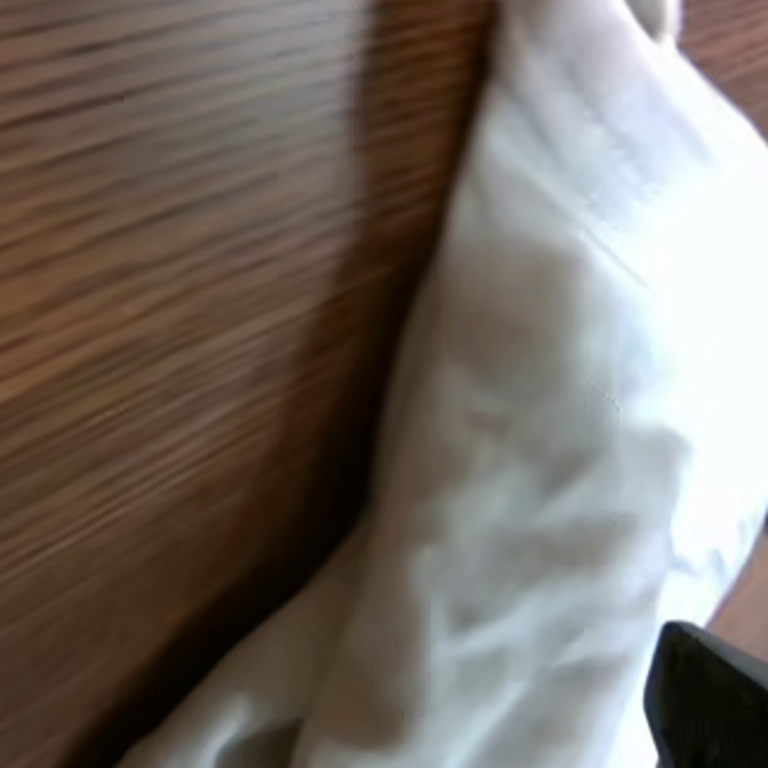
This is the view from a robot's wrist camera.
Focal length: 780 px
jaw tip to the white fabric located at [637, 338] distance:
9.9 cm
